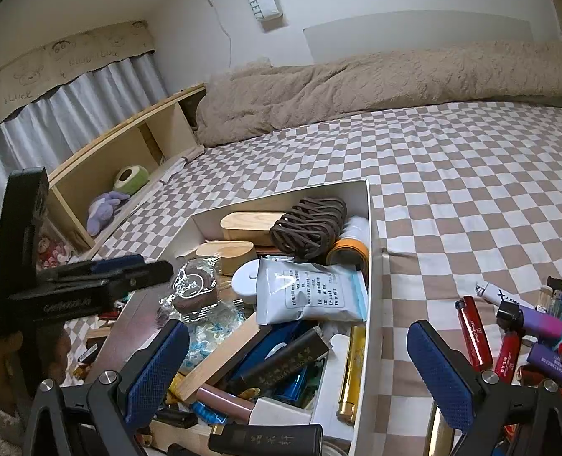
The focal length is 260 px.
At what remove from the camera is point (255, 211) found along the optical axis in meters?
0.338

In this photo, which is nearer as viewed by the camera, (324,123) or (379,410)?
(379,410)

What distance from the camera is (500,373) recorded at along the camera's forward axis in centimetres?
13.8

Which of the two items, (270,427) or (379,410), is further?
(379,410)

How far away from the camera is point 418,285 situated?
0.862ft

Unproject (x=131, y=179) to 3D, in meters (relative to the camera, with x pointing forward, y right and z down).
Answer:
(0.901, -0.601, -0.204)

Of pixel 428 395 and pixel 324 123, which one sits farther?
pixel 324 123

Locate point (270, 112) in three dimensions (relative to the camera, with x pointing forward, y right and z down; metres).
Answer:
(0.971, -0.048, -0.465)

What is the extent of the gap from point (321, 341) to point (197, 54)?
1.539 m

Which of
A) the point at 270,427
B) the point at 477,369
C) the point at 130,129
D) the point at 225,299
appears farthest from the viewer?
the point at 130,129

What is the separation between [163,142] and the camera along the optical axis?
1191 millimetres

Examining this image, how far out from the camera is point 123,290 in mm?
147

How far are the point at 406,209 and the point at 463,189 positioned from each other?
12.0 cm

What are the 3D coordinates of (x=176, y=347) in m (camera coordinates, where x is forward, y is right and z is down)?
(0.096, -0.045, 0.050)

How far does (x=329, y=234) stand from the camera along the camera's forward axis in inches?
9.38

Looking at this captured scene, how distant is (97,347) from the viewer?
1.079 feet

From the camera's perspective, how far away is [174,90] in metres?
1.339

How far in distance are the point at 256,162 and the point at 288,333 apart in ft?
2.155

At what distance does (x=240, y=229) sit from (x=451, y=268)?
0.856ft

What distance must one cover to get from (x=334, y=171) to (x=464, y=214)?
1.008 feet

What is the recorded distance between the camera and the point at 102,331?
0.363 metres

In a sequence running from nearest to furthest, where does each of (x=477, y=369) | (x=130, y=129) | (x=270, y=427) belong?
(x=270, y=427) → (x=477, y=369) → (x=130, y=129)

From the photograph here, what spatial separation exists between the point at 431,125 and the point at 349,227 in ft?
1.825
